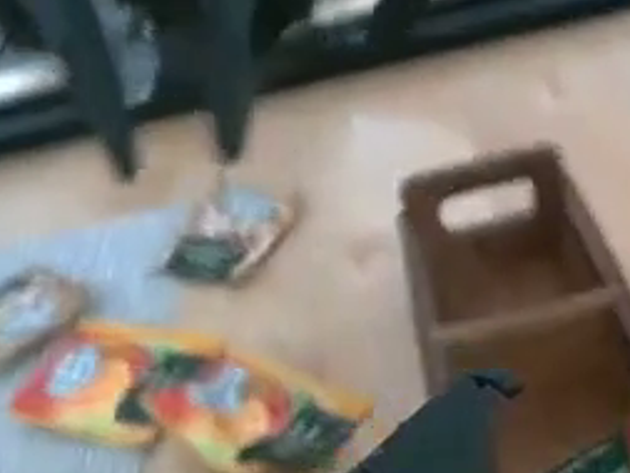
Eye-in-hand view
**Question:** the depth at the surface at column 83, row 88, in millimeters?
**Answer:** 232 millimeters from the camera.

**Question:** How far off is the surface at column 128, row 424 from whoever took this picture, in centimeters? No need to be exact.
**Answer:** Looks like 36 centimeters.

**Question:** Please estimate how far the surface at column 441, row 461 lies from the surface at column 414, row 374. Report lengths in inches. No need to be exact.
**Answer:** That's roughly 11 inches.

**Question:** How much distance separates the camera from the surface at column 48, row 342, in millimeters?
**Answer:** 433 millimeters, roughly.

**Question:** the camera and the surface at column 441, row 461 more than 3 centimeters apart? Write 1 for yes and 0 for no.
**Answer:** 1

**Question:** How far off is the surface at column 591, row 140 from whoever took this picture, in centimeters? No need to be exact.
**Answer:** Its depth is about 44 centimeters.

